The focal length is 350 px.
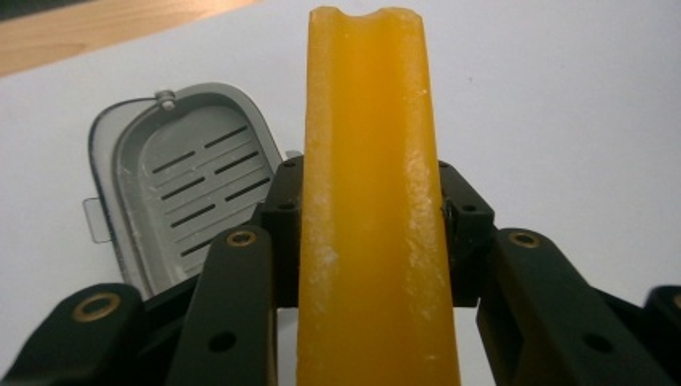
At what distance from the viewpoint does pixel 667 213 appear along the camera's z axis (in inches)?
10.47

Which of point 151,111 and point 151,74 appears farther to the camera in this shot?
point 151,74

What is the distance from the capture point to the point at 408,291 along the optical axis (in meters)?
0.072

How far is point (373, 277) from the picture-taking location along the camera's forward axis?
0.073 m

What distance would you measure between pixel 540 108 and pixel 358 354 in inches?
11.04

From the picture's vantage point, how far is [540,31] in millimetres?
307

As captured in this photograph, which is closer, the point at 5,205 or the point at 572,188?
the point at 5,205

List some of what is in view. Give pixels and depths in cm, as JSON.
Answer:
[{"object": "bar", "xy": [370, 121], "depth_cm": 8.6}, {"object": "grey slotted soap dish", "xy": [182, 179], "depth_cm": 18.7}]

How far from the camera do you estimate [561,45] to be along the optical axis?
305 millimetres

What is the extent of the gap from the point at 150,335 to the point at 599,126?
33.8cm

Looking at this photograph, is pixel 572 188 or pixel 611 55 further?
pixel 611 55

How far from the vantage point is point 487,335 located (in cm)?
7.8

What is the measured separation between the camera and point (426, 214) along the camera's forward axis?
0.257 feet

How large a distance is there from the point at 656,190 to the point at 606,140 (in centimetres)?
5.3

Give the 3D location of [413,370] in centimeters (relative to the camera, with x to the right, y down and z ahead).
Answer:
(1.4, 3.4, 6.7)

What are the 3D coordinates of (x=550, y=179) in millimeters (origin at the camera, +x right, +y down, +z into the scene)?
(156, -10, 258)

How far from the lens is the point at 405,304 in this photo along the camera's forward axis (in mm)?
71

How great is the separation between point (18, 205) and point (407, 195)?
0.754 feet
